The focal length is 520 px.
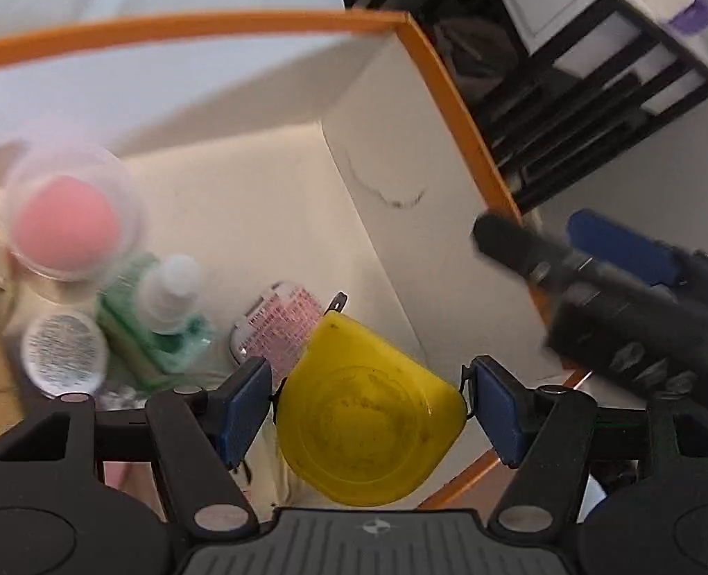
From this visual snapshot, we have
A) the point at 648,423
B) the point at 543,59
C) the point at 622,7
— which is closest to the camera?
the point at 648,423

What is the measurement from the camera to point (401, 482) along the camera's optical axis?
0.135 m

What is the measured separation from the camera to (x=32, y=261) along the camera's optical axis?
0.598 ft

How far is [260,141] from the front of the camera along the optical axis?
314 mm

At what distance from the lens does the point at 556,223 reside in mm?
1057

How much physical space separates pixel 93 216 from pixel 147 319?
6.7 cm

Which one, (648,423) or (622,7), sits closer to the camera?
(648,423)

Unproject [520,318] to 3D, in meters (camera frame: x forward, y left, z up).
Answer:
(0.261, -0.087, -0.017)

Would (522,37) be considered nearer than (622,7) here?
No

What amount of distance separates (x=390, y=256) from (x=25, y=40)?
9.59 inches

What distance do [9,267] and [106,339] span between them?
0.194ft

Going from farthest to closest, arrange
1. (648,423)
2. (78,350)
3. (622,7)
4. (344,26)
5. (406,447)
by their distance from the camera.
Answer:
(622,7)
(344,26)
(78,350)
(406,447)
(648,423)

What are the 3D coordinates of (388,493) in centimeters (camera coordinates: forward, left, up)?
(13.6, -0.9, -5.8)

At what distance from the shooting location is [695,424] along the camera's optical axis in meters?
0.078

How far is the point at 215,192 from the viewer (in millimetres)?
293

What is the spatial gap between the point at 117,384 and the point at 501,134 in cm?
73.4

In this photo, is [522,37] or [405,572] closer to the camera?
[405,572]

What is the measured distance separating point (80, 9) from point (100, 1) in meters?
0.018

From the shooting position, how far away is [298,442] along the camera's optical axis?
14.0 centimetres

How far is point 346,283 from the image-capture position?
0.319 metres

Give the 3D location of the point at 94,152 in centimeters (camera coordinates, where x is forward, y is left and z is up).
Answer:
(20.8, 11.9, 5.9)

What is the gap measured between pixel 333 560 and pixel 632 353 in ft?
0.395

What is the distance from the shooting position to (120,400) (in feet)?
0.709
